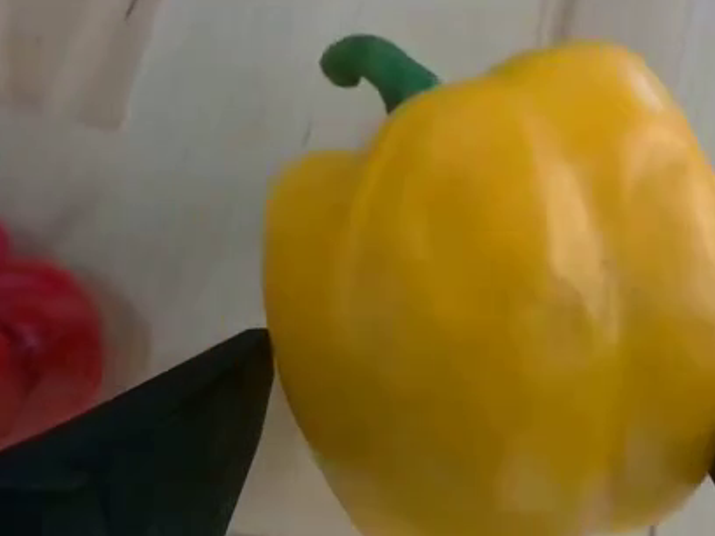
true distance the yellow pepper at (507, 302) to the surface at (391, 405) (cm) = 2.1
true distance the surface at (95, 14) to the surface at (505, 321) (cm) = 12.8
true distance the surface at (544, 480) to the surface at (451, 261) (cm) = 3.1
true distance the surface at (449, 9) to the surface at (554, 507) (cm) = 12.5
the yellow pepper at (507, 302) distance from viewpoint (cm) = 6.8
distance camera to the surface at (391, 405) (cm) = 7.6
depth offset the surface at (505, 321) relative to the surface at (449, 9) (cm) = -8.0
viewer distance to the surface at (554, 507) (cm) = 7.3
